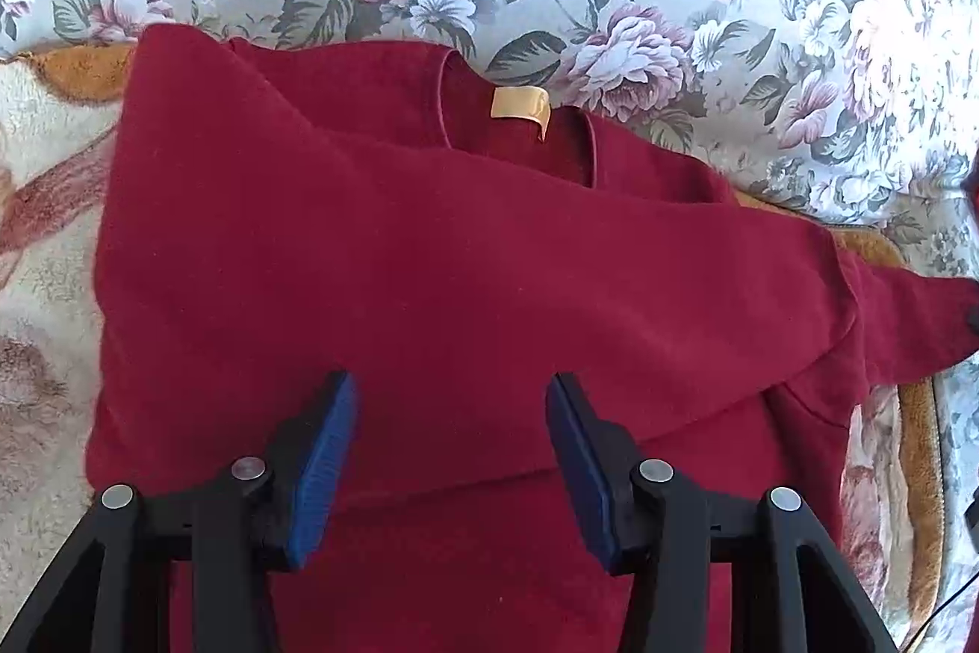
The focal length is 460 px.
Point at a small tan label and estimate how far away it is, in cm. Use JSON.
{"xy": [514, 101], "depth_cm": 21.5}
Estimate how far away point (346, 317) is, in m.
0.138
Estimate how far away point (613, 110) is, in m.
0.254
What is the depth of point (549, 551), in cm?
12.6
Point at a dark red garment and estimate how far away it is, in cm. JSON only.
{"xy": [295, 222], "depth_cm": 13.8}
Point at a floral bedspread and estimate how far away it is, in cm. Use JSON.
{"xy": [738, 19], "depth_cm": 20.3}
